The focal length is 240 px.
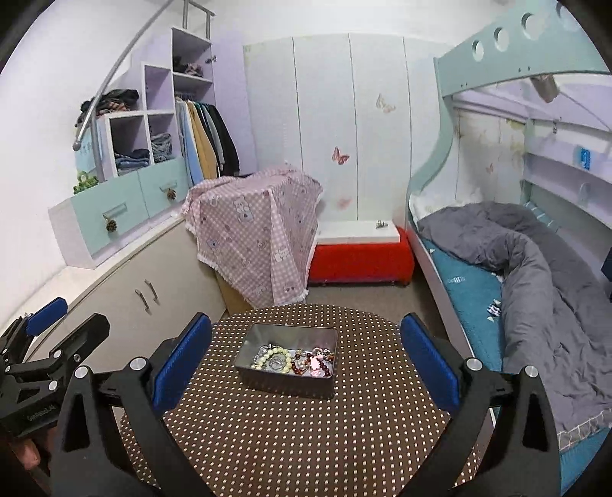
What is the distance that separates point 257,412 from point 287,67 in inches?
71.66

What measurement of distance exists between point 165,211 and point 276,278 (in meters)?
0.662

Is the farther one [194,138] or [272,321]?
[194,138]

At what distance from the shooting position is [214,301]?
1.316 metres

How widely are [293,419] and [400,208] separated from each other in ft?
5.450

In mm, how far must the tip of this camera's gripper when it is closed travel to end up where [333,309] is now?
364

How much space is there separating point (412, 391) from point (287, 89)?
5.729ft

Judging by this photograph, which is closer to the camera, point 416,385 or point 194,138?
point 416,385

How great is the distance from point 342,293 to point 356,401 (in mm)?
1333

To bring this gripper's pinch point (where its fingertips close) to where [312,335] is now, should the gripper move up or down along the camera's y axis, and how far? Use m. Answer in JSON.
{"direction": "down", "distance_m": 0.101}

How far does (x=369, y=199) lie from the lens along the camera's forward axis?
1.672m

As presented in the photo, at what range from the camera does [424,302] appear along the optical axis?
1399 millimetres

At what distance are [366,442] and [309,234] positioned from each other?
1.293m

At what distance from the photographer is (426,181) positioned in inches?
59.01

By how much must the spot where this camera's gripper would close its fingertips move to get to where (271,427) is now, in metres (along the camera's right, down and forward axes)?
(-0.049, 0.214, 0.132)

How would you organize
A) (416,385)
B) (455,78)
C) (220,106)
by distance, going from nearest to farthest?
(416,385), (455,78), (220,106)

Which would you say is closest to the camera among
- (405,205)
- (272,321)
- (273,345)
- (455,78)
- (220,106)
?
(273,345)

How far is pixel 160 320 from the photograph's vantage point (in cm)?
85.6

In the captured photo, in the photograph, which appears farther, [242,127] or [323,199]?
[323,199]

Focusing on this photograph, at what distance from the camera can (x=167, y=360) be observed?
0.072 meters

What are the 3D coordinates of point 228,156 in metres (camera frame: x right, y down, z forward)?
(-0.512, -0.623, 1.443)

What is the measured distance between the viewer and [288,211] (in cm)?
117.9

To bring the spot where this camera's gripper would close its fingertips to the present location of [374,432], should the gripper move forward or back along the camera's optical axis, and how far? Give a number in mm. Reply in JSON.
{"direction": "forward", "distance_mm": 109}

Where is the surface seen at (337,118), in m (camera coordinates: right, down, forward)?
(0.221, -0.899, 1.435)

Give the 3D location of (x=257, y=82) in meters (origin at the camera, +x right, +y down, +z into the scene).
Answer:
(-0.346, -1.202, 1.365)

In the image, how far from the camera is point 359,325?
0.425m

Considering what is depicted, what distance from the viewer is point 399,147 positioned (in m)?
1.453
